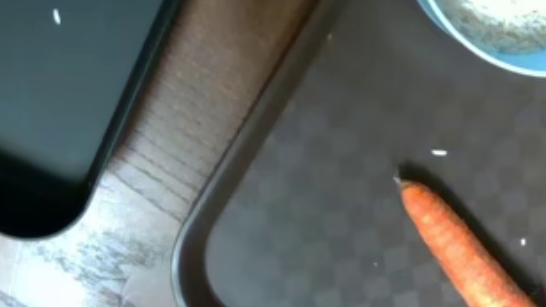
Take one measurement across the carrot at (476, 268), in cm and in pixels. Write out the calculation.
Actual size ≈ 2.1 cm
Endpoints: (456, 287), (490, 256)
Size in the image = √((490 - 456)² + (287 - 256)²) = 46 px
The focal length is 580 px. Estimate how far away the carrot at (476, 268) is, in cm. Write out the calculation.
Depth = focal length × actual size / size in the image = 580 × 2.1 / 46 = 26.5 cm
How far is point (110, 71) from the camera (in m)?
0.257
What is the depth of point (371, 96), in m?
0.265
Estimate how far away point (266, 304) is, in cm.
28.1
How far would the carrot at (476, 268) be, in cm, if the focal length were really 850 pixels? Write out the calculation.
Depth = focal length × actual size / size in the image = 850 × 2.1 / 46 = 38.8 cm
